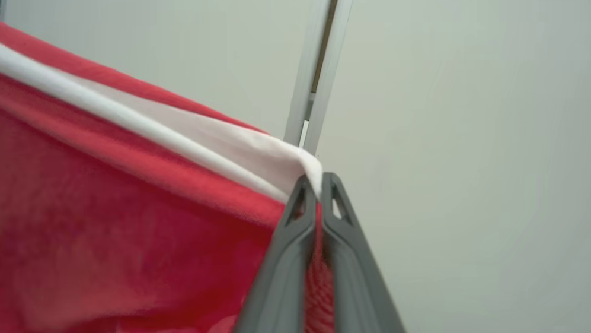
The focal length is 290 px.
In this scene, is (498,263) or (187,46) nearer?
(498,263)

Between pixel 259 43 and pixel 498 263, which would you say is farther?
pixel 259 43

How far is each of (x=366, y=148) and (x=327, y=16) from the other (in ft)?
0.998

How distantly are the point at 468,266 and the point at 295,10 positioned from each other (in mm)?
659

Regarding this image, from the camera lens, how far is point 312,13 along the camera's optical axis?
2.087ft

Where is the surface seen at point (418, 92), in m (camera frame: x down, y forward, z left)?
(-0.152, 0.590, -0.255)

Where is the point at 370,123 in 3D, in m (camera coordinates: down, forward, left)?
(-0.092, 0.615, -0.160)

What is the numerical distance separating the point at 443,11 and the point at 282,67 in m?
0.354

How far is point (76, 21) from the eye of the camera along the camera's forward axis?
79.8 centimetres

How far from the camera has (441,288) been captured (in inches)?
23.81

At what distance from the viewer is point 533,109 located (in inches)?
21.15

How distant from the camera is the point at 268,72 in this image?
67.3 cm

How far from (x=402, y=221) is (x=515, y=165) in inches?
9.60

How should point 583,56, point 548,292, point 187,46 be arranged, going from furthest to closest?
point 187,46, point 548,292, point 583,56

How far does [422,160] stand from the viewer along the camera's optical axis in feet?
1.937

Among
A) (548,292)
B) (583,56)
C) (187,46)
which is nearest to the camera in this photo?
(583,56)

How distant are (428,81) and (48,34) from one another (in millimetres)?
1021

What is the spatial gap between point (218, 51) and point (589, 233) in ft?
2.839

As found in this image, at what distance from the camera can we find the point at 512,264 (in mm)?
563

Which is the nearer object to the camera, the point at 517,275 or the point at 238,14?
the point at 517,275

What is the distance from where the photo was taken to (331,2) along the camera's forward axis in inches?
24.77

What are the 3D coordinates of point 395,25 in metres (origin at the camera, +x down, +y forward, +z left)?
(-0.295, 0.593, -0.209)

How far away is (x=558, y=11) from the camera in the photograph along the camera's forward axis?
0.511m
